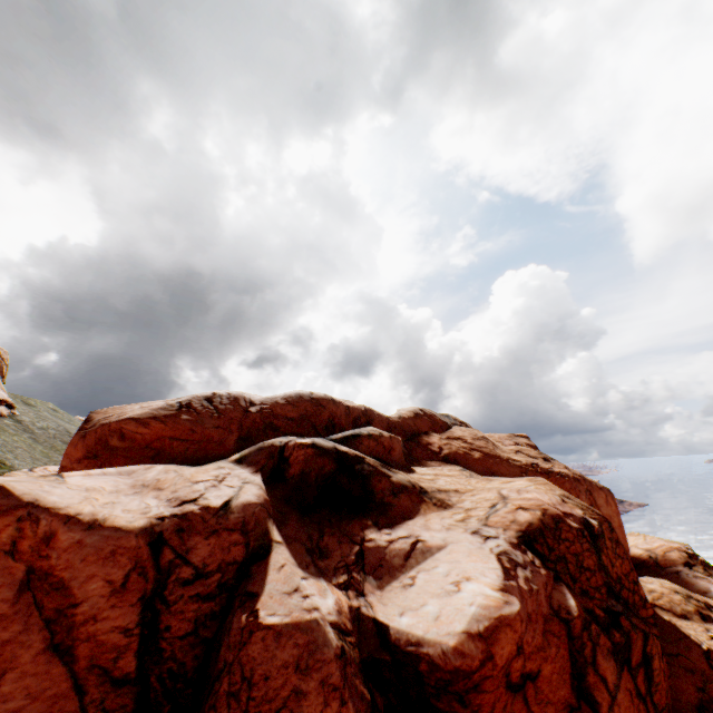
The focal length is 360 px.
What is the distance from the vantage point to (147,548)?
13414mm

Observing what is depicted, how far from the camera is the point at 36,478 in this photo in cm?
1563

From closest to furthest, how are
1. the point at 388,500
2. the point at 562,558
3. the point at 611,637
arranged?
the point at 611,637 < the point at 562,558 < the point at 388,500

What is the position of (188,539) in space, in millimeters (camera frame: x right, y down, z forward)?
(-6801, 7434, 14461)

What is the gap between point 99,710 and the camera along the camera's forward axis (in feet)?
37.4

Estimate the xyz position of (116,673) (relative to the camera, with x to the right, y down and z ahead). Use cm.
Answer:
(-794, 1048, 1179)

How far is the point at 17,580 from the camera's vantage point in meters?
11.8

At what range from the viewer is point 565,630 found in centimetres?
1293

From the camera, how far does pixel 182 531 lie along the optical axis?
1452 centimetres

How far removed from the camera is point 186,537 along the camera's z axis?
14.5 m

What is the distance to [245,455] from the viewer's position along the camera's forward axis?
21.6 m

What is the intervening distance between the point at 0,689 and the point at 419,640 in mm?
12740

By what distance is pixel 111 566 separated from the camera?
12578mm

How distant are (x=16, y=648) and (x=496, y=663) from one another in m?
14.8

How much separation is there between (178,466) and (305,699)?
1312 cm

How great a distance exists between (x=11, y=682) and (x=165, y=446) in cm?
1301

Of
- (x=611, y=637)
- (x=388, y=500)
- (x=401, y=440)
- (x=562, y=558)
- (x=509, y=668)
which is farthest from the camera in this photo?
(x=401, y=440)

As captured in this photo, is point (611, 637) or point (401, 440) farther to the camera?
point (401, 440)

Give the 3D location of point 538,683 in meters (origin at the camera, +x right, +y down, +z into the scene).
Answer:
(6.02, 10.80, 11.77)

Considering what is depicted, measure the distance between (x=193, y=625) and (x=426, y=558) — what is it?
9472 millimetres

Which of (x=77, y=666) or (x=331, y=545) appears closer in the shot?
(x=77, y=666)

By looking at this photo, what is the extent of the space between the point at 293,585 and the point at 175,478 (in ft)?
27.6
